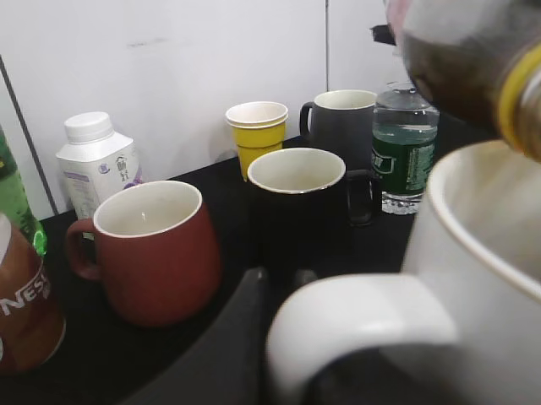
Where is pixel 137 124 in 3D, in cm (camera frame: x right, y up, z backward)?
(-15.3, 7.4, -47.7)

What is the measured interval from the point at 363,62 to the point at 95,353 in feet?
1.82

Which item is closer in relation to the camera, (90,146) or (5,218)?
(5,218)

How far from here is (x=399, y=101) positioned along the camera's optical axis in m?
0.38

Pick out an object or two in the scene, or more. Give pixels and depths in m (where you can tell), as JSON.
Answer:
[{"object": "grey mug", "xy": [337, 117], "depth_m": 0.471}, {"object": "carton", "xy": [93, 161], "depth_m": 0.361}, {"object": "yellow paper cup", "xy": [257, 132], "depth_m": 0.461}, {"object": "red mug", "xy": [155, 248], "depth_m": 0.272}, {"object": "black mug", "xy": [301, 194], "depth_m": 0.305}, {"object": "handle", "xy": [363, 329]}]

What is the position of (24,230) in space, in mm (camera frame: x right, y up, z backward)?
(-208, -36, -353)

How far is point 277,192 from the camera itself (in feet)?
1.01

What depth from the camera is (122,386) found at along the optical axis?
0.26 meters

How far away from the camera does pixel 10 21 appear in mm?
379

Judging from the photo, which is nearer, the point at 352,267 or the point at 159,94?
the point at 352,267

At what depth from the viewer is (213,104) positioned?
525 mm

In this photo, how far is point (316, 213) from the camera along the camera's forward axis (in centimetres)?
31.1

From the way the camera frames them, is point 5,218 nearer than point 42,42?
Yes

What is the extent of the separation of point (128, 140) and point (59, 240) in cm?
12.1

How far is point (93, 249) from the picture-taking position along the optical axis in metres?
0.39

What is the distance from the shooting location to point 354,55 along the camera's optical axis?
2.098 feet

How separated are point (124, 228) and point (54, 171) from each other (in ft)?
0.59

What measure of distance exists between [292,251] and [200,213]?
77 millimetres
